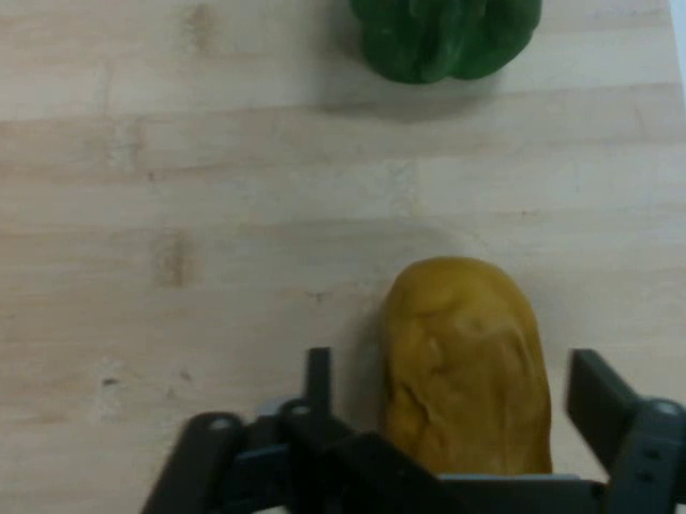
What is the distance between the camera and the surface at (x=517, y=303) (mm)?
192 millimeters
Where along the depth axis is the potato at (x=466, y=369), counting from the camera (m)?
0.181 meters
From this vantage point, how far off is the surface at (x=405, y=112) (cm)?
25.4 centimeters
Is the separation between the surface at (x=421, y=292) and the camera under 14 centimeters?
Nope
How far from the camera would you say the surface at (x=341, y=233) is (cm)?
24.5 centimeters
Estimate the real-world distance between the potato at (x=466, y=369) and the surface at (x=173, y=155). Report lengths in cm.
14.4 centimeters
